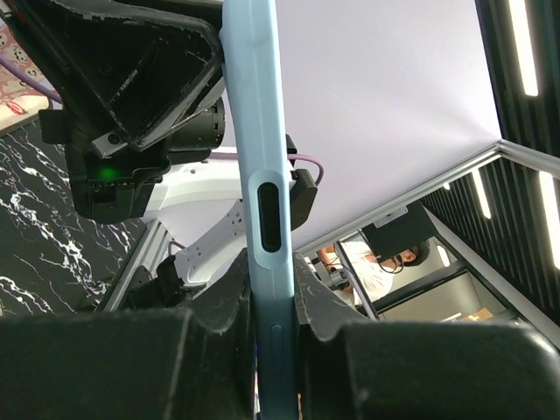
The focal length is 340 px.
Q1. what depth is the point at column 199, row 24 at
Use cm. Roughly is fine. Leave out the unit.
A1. 12

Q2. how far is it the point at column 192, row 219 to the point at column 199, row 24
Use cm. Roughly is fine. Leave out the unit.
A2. 86

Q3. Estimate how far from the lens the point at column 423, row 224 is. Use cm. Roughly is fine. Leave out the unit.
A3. 108

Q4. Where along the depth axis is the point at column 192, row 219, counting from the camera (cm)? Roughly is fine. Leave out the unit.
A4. 95

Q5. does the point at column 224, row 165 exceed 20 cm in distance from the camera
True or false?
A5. true

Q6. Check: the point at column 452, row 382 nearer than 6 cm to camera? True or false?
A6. true

